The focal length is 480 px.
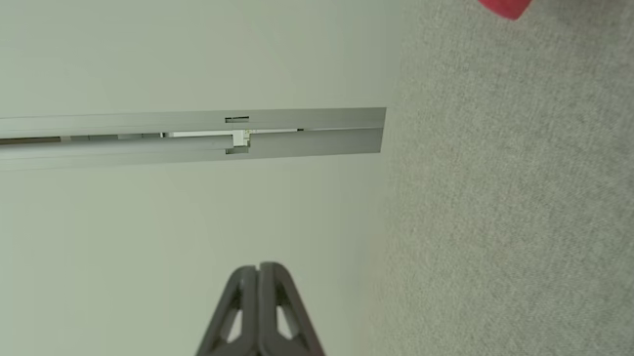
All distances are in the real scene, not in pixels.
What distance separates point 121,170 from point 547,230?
0.659 meters

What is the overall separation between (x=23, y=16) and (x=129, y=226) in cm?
34.6

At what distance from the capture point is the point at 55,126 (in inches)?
26.73

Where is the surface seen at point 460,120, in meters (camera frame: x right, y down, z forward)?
(0.075, -0.030, 0.278)

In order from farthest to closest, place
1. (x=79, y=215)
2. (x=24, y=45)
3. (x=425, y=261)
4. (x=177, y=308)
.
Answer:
(x=177, y=308)
(x=79, y=215)
(x=24, y=45)
(x=425, y=261)

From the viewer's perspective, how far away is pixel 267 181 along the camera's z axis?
784mm

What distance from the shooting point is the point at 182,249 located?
811mm

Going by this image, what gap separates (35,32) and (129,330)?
0.548 meters

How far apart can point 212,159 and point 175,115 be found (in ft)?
0.296

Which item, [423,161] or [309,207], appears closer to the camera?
[423,161]

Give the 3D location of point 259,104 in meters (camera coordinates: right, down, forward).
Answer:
(-0.085, -0.107, 0.720)

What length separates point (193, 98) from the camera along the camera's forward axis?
0.699m

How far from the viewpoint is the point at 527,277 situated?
21.8 cm

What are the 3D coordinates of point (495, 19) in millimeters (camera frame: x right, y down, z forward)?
(80, -72, 244)

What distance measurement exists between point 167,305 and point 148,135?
333 millimetres

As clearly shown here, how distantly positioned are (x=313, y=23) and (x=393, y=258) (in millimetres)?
410

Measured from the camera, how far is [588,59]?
188 millimetres

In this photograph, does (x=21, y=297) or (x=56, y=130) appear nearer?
(x=56, y=130)

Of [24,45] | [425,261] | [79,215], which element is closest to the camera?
[425,261]

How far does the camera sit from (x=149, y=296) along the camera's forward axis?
84.2cm

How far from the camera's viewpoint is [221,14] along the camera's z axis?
2.159ft

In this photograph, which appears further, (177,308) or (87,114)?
(177,308)

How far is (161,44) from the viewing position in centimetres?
66.1
